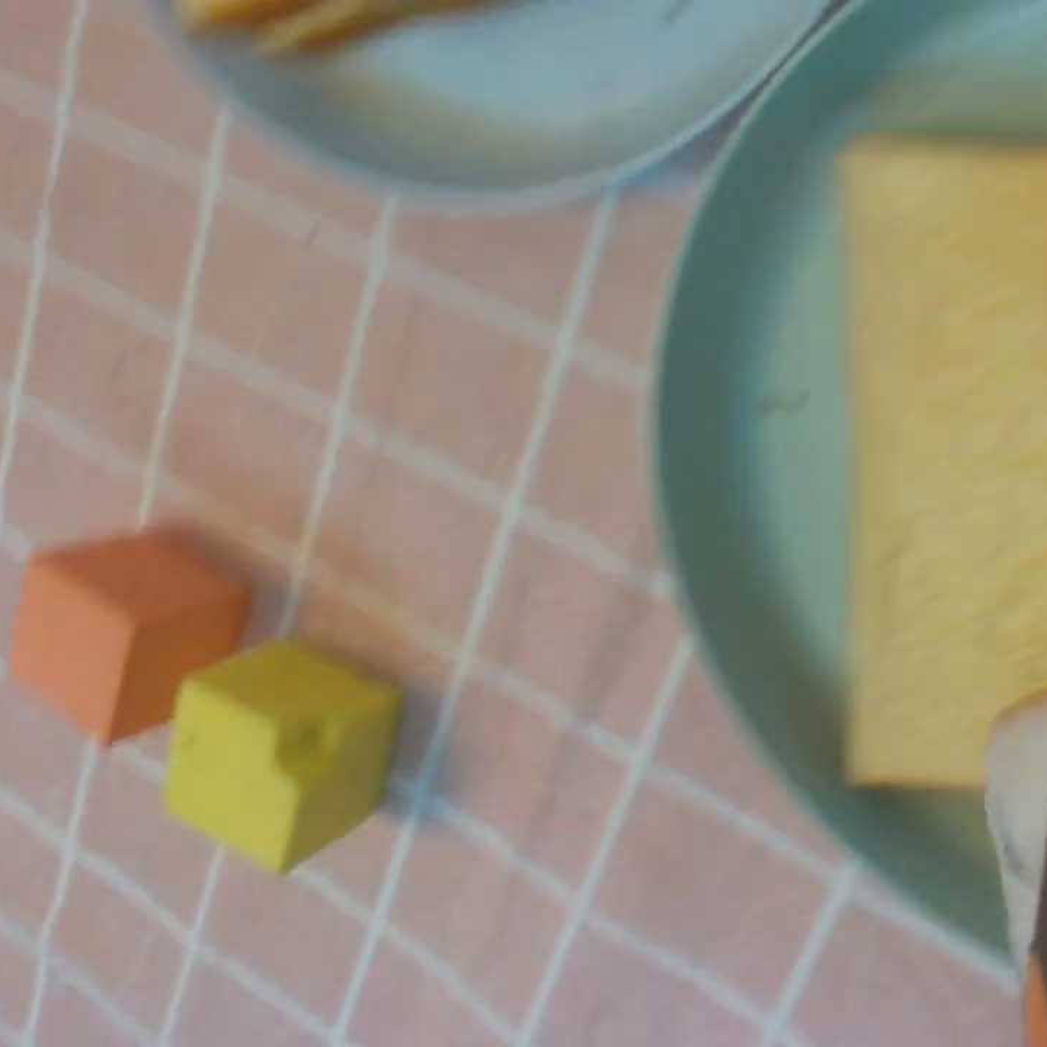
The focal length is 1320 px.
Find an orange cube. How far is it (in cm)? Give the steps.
Position in the image: (135, 612)
Edges: (73, 720), (169, 539)
Apparent size = √((169 − 73)² + (720 − 539)²) = 205 px
True size ≈ 4.8 cm
Depth = focal length × true size / apparent size = 1320 × 4.8 / 205 = 30.9 cm
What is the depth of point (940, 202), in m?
0.22
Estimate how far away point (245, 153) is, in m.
0.30
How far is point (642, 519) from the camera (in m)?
0.28
